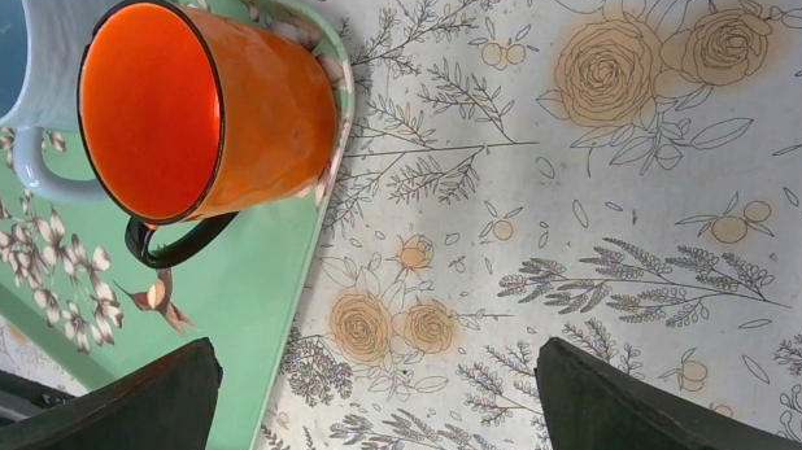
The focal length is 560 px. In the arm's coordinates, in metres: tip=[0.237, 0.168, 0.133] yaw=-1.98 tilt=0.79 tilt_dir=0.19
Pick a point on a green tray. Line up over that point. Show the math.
Green tray: at (230, 292)
Where the gripper would land: (519, 258)
Offset right in the image ~ -0.177 m
Offset up in the image ~ -0.037 m
Image right, in the arm's axes = (cos(yaw), sin(yaw)) = (cos(-1.98), sin(-1.98)) = (-0.398, -0.917)
Image up, in the arm's axes = (-sin(yaw), cos(yaw)) = (0.917, -0.398)
Move = offset right * image right + offset up * image up = -0.177 * (-0.398, -0.917) + (-0.037) * (0.917, -0.398) = (0.037, 0.177) m
New position = tip + move = (0.237, 0.168) + (0.037, 0.177) = (0.274, 0.345) m
Distance to move = sqrt(0.037**2 + 0.177**2) = 0.181 m
Lined up to begin with (within 0.02 m)? 0.181 >= 0.02, so no
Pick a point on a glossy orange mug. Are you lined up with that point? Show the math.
Glossy orange mug: at (253, 96)
Where the gripper would land: (519, 258)
Offset right in the image ~ -0.087 m
Offset up in the image ~ 0.071 m
Image right, in the arm's axes = (cos(yaw), sin(yaw)) = (cos(-1.98), sin(-1.98)) = (-0.398, -0.917)
Image up, in the arm's axes = (-sin(yaw), cos(yaw)) = (0.917, -0.398)
Move = offset right * image right + offset up * image up = -0.087 * (-0.398, -0.917) + 0.071 * (0.917, -0.398) = (0.100, 0.052) m
New position = tip + move = (0.237, 0.168) + (0.100, 0.052) = (0.337, 0.220) m
Distance to move = sqrt(0.100**2 + 0.052**2) = 0.113 m
Lined up (within 0.02 m)? 0.113 >= 0.02, so no
